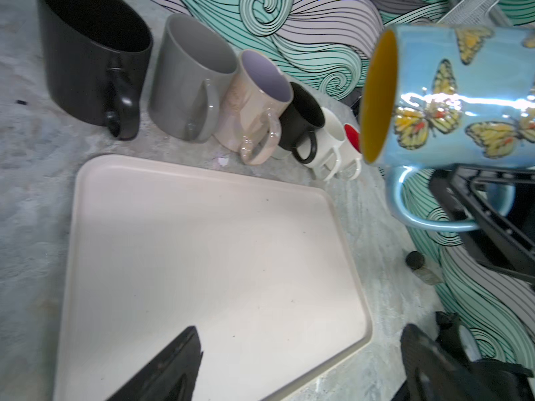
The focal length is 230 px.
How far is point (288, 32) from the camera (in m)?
0.574
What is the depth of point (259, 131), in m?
0.340
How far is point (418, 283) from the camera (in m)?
0.578
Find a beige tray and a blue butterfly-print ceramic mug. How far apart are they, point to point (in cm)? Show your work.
Beige tray: at (218, 251), depth ≈ 28.0 cm
Blue butterfly-print ceramic mug: at (474, 95), depth ≈ 12.4 cm
Gap across the image ≈ 22.7 cm
Depth gap = 28.0 − 12.4 = 15.6 cm
Distance = √(gap across the image² + depth gap²) = √(22.7² + 15.6²) = 27.5 cm
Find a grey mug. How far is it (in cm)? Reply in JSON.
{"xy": [196, 70], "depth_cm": 24.0}
